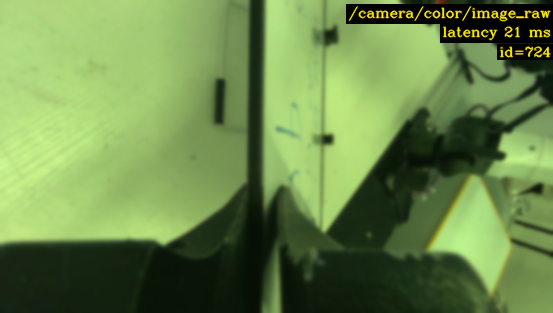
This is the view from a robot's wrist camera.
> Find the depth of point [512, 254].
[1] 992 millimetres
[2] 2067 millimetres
[2] 2067 millimetres
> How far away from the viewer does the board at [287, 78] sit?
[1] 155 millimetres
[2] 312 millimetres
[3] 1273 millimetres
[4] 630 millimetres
[1] 155 millimetres
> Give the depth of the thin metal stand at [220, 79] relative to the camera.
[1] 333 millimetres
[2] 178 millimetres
[1] 333 millimetres
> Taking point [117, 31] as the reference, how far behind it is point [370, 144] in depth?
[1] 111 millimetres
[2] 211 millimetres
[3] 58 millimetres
[2] 211 millimetres
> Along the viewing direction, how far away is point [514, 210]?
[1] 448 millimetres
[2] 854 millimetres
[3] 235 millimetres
[2] 854 millimetres
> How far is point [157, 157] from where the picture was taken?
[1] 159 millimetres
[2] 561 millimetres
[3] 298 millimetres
[3] 298 millimetres
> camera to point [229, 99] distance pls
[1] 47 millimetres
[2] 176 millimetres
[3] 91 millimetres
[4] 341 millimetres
[4] 341 millimetres
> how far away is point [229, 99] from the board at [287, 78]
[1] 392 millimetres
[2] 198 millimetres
[2] 198 millimetres
